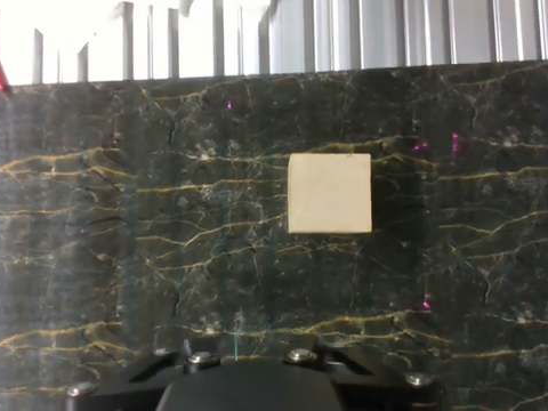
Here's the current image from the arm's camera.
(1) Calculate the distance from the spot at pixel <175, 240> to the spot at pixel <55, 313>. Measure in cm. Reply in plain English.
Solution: Estimated: 11.7 cm.
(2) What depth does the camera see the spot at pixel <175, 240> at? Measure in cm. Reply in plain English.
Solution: 43.8 cm from the camera.
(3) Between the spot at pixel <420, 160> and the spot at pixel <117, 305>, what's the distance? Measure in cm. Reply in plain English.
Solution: Around 28.6 cm.
